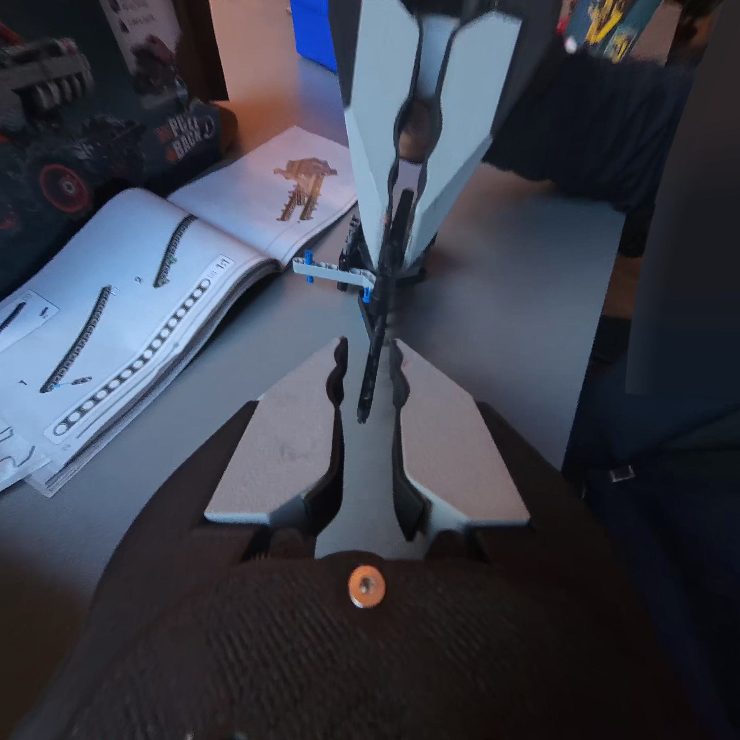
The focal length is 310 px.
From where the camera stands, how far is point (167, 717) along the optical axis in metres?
0.038

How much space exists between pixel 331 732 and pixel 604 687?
0.035 metres

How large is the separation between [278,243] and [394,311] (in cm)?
11.0

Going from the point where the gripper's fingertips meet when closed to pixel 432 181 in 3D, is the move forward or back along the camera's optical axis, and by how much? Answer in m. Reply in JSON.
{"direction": "back", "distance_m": 0.019}

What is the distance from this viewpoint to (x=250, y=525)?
63 millimetres

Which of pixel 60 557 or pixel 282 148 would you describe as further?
pixel 282 148

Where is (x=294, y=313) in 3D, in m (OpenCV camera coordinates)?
(-0.056, -0.042, 0.232)

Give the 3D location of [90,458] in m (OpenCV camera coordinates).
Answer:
(-0.151, 0.048, 0.168)

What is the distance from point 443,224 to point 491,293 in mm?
91

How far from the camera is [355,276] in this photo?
8.44 inches

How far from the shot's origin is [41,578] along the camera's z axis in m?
0.141

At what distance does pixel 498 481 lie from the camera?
71 millimetres

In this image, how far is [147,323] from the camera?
0.199 meters

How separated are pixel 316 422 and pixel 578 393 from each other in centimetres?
21.7

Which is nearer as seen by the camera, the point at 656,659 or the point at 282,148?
the point at 656,659

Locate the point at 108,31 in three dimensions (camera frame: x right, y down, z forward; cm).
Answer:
(-16.5, -21.3, 19.5)

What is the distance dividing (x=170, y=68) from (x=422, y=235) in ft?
0.854

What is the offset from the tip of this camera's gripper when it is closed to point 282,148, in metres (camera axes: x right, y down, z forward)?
(-0.094, -0.222, 0.181)

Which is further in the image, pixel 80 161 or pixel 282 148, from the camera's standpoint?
pixel 282 148

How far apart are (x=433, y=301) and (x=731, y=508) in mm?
207

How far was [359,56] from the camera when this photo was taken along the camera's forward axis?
0.416 feet

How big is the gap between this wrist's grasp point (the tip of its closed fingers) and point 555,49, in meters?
0.285

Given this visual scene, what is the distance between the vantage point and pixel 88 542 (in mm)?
150

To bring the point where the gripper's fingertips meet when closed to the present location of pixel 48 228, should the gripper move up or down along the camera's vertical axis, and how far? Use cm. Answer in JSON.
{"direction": "up", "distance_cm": 8.1}

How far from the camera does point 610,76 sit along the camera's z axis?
0.830ft

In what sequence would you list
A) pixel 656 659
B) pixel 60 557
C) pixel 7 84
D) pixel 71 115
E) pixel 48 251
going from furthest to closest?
pixel 48 251
pixel 71 115
pixel 7 84
pixel 60 557
pixel 656 659

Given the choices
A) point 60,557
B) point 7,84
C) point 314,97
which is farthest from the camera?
point 314,97
